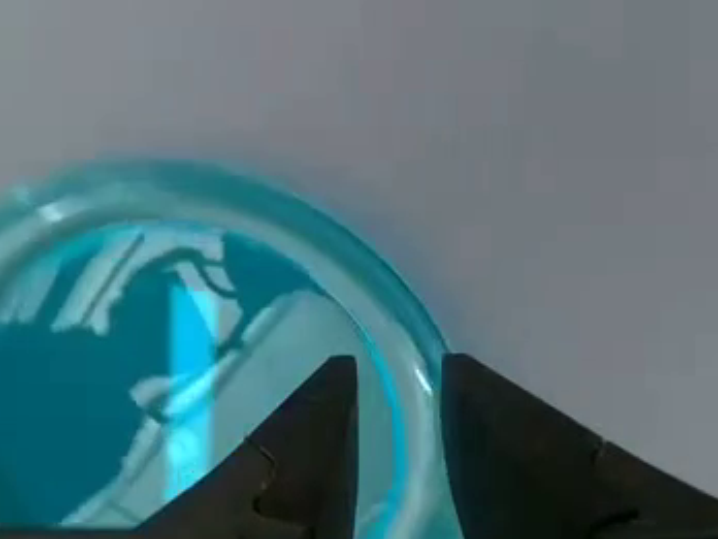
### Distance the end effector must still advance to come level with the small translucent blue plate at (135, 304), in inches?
about 2.7 inches

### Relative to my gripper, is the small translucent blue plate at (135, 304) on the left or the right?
left

